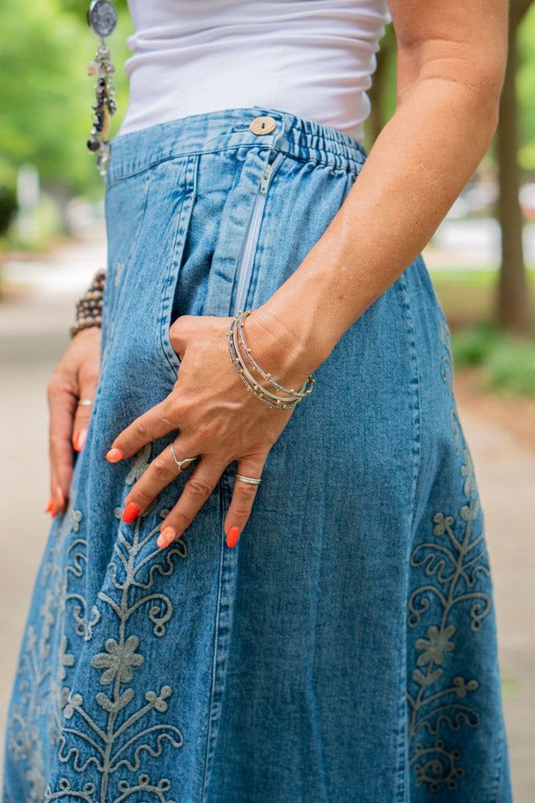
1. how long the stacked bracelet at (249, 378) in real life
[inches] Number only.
2.7
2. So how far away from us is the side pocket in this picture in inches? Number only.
42.3
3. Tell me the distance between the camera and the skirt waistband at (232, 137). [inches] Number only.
42.6
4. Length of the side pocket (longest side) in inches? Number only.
6.4
